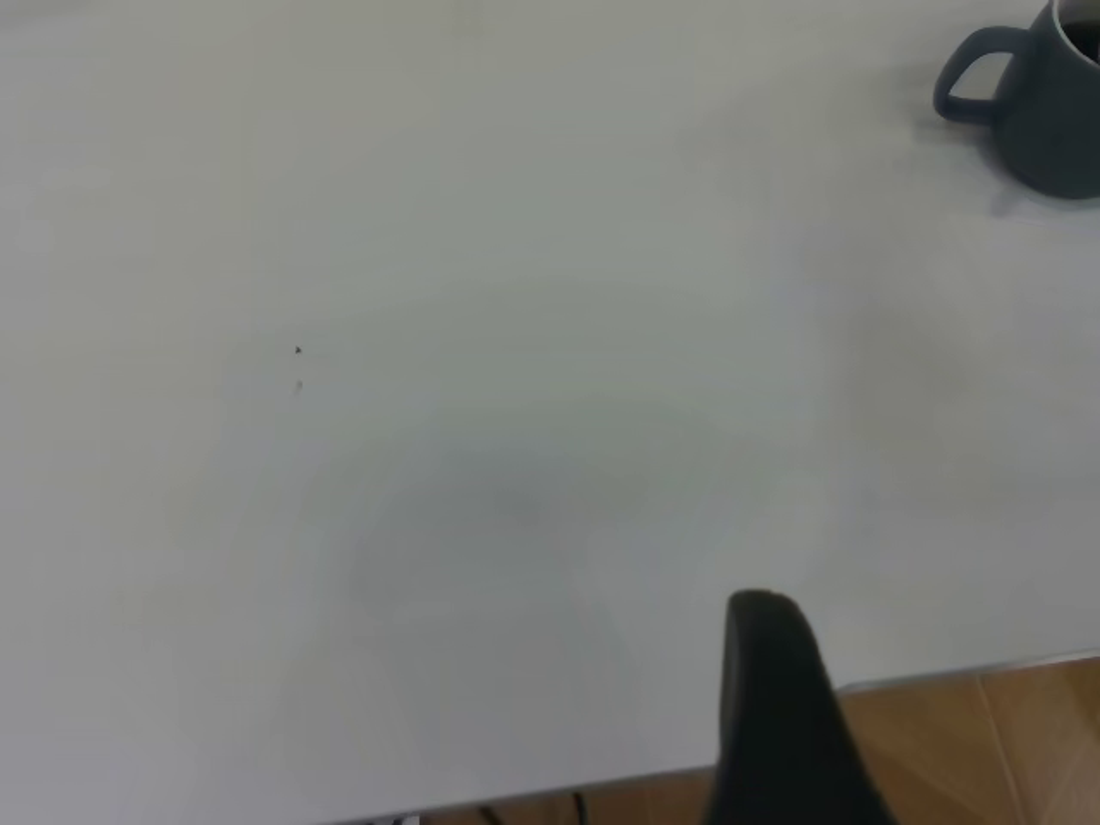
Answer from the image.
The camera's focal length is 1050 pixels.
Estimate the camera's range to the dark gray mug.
Approximately 51.8 centimetres

